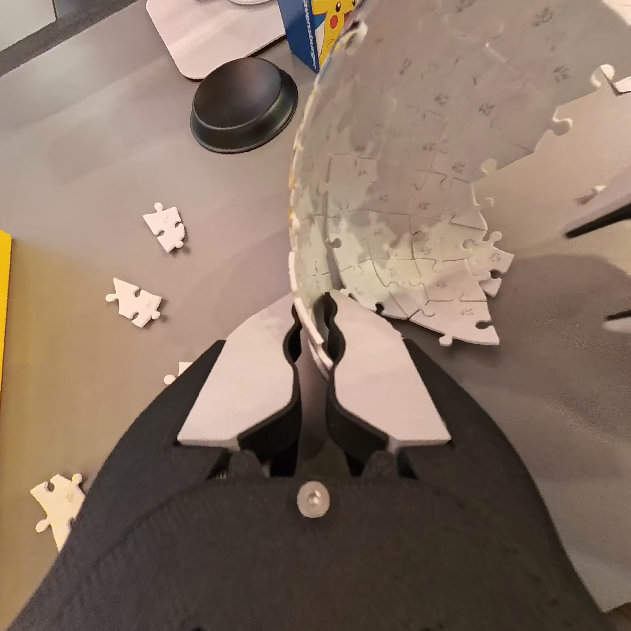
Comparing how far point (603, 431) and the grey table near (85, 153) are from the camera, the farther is the grey table near (85, 153).
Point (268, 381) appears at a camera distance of 7.8 cm.
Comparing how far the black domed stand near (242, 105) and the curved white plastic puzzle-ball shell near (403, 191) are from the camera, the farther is the black domed stand.
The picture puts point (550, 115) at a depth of 10.6 cm.
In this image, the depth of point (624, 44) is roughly 8.2 cm.
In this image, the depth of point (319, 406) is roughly 14.5 cm.
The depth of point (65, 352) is 18.1 cm.
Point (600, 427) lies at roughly 12.1 cm from the camera.
